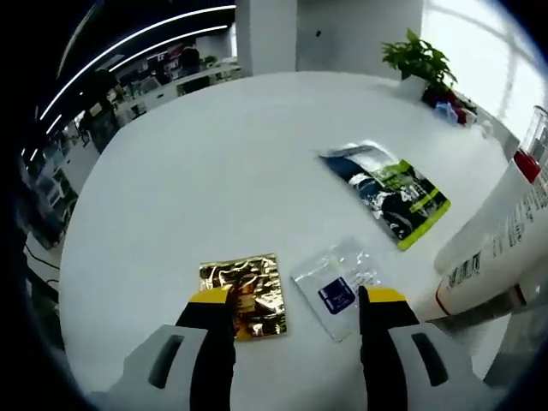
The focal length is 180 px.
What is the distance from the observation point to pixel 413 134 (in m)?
0.299

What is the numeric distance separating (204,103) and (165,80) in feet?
10.667

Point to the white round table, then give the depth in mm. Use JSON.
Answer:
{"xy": [214, 171], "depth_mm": 209}

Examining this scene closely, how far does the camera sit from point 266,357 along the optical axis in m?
0.090

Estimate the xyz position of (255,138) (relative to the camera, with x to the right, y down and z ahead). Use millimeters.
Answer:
(-56, -112, 260)

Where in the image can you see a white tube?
[492,248]

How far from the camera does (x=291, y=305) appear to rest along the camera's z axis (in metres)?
0.116

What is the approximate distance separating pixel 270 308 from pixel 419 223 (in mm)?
164

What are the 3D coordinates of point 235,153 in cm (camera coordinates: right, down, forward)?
(-7.9, -7.9, 23.3)

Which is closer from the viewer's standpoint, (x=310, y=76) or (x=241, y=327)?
(x=241, y=327)

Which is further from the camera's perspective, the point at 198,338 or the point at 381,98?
the point at 381,98

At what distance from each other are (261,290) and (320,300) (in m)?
0.043

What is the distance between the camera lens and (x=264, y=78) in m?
0.658

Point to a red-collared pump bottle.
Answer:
[528, 163]

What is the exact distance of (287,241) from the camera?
0.486 feet

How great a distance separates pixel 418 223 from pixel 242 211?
17.8 centimetres

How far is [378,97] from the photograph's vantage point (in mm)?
489

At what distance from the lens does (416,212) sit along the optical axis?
0.163 metres

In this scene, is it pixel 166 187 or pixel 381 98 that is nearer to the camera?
pixel 166 187

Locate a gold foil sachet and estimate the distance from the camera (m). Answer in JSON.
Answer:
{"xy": [244, 291], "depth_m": 0.121}

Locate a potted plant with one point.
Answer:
(419,60)

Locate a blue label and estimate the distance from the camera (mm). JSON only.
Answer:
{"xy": [336, 287], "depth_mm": 123}

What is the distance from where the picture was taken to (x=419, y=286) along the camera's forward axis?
116mm
